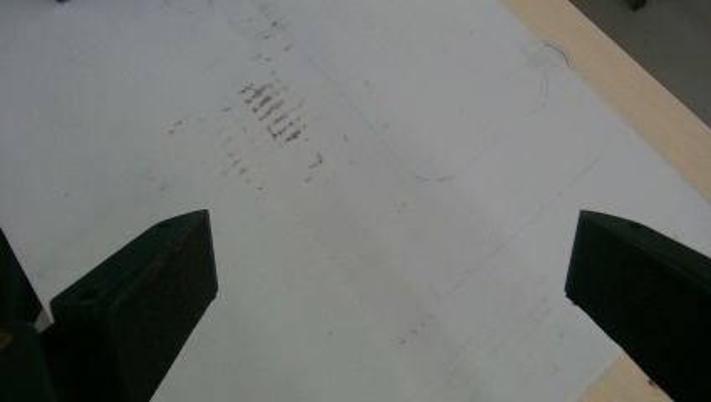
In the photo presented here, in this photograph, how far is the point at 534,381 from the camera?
0.926 feet

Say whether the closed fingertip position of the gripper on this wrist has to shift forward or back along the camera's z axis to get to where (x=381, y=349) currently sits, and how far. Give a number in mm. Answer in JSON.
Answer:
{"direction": "forward", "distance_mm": 172}

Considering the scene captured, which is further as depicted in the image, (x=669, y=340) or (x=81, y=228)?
(x=81, y=228)

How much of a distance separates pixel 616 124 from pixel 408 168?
21.2cm

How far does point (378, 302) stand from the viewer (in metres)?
0.29

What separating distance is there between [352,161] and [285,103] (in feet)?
0.28

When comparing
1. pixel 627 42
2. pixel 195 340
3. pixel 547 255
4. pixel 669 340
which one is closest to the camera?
pixel 669 340

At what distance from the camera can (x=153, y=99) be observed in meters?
0.34

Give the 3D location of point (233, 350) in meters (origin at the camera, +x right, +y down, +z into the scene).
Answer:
(-0.093, 0.116, 0.279)

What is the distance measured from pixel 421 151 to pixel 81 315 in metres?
0.30

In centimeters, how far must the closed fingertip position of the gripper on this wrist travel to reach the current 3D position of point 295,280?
20.1

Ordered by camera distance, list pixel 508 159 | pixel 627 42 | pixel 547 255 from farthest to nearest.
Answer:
pixel 627 42, pixel 508 159, pixel 547 255

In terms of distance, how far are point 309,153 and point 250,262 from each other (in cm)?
10.7

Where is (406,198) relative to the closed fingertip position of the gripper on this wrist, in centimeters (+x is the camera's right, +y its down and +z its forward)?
(3.6, -0.8, 20.7)

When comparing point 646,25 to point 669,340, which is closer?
point 669,340

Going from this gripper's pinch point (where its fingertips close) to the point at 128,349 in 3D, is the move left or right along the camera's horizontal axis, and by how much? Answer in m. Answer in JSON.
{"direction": "left", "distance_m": 0.046}

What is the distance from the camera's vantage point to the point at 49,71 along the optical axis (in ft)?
1.11

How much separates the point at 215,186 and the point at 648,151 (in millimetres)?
402

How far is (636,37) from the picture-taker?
122.8cm

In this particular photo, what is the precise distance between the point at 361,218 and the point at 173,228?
237 millimetres

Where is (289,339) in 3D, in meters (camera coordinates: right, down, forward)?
(-0.051, 0.108, 0.283)

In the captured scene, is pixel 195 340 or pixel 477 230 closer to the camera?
pixel 195 340

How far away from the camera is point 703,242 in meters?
0.32

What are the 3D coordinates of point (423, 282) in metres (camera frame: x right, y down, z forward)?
(0.056, 0.067, 0.300)

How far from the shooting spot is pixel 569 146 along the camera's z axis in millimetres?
341

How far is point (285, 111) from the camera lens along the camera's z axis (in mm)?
337

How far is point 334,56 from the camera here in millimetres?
356
